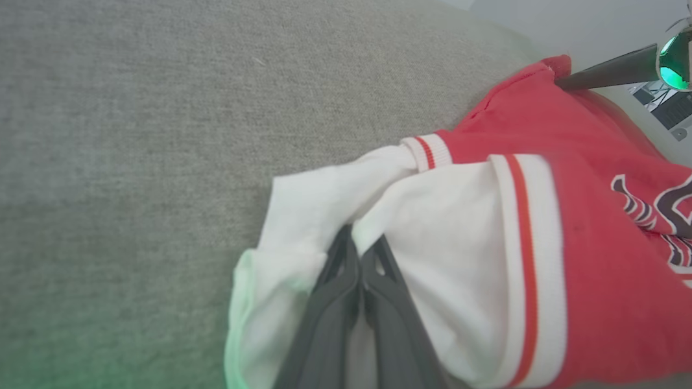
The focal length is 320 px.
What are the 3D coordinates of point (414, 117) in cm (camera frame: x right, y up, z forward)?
(3.0, 3.4, 13.9)

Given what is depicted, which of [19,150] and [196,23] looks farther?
[196,23]

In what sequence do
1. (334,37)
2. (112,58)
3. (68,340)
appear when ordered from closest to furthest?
(68,340) → (112,58) → (334,37)

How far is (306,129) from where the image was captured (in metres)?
0.113

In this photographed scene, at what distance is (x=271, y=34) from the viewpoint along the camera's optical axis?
134 mm

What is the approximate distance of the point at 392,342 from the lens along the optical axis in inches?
2.44

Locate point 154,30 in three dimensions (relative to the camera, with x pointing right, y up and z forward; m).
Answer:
(-0.069, 0.059, 0.114)

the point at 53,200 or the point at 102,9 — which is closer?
the point at 53,200

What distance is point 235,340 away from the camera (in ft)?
0.240

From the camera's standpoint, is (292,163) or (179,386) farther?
(292,163)

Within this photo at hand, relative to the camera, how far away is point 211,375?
0.237 feet

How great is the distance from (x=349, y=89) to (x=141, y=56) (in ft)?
0.244

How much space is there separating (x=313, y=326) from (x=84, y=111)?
8.7 cm

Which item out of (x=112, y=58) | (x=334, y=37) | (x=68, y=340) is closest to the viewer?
(x=68, y=340)

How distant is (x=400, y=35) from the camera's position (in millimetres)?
173

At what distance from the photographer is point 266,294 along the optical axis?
79 mm

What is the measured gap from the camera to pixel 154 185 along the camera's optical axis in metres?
0.087

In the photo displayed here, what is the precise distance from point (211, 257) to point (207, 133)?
0.039 meters

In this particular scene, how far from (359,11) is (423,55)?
43 mm

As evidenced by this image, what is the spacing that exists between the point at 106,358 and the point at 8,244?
3.4cm

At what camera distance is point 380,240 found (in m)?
0.089

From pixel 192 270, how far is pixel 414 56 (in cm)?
14.8

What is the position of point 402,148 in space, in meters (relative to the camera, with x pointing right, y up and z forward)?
(0.020, 0.017, 0.114)
